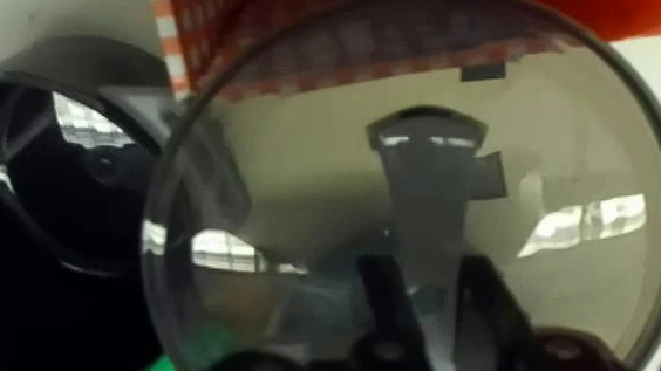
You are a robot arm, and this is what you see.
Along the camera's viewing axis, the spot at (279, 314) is 177 millimetres out.
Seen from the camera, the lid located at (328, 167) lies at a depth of 176 millimetres.
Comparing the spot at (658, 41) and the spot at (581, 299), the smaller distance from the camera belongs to the spot at (581, 299).
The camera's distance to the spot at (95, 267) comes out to 347 millimetres.
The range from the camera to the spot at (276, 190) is 176 millimetres.
